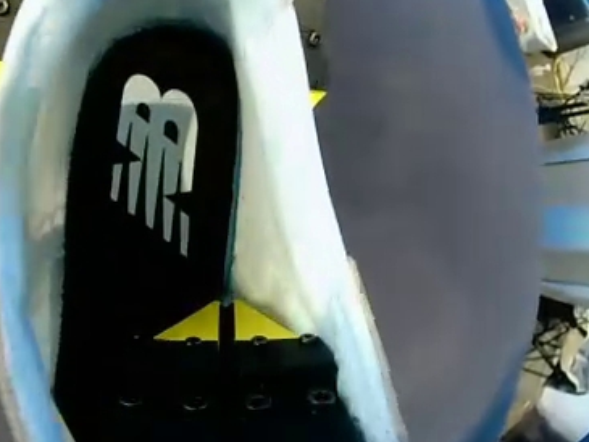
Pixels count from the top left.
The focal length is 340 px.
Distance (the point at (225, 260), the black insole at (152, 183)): 4 cm
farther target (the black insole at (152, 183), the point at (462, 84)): the point at (462, 84)
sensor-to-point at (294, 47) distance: 7 cm
